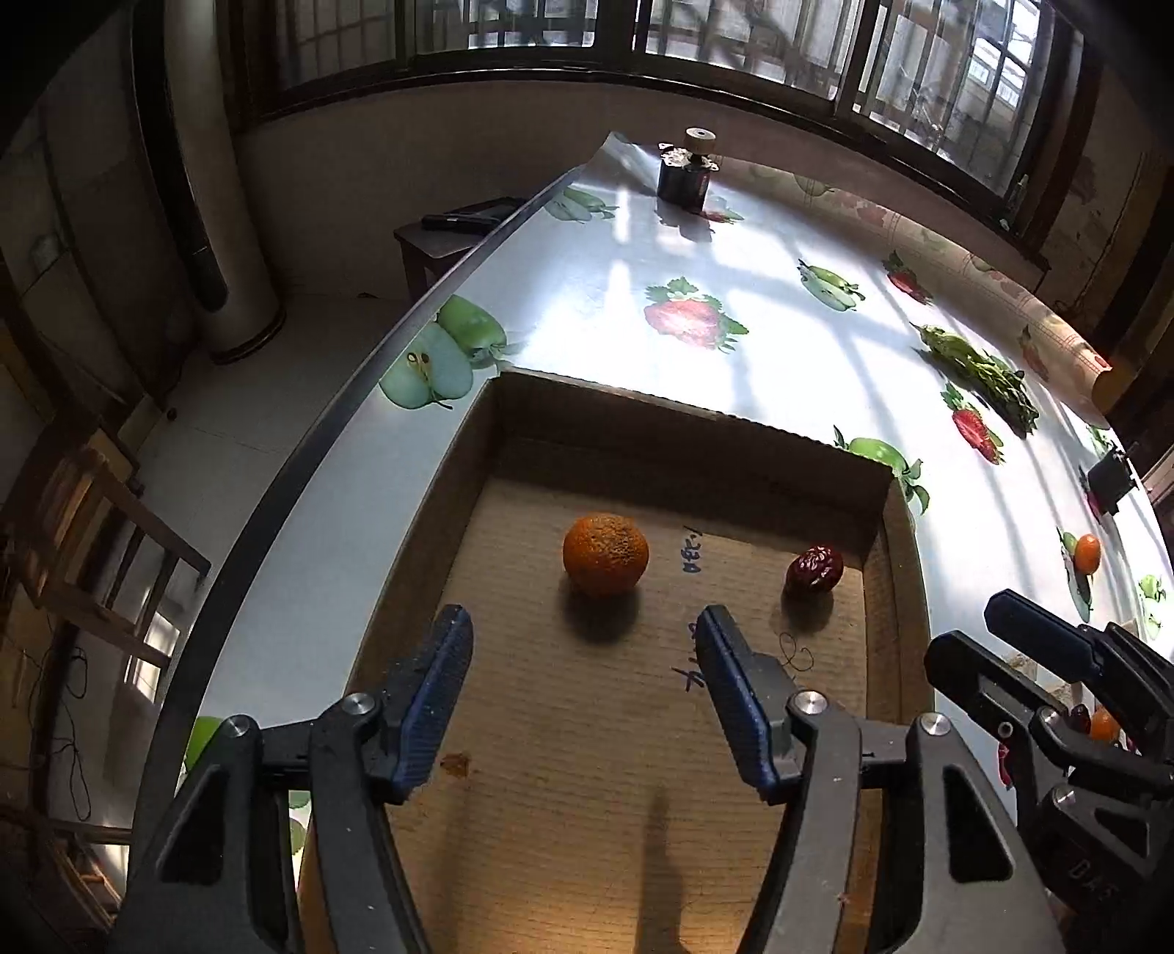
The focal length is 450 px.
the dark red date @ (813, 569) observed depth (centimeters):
17.2
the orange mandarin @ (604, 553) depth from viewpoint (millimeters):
161
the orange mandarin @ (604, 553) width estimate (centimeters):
3.2
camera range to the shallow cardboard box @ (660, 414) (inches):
7.6
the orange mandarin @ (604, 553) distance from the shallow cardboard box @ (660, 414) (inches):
2.7
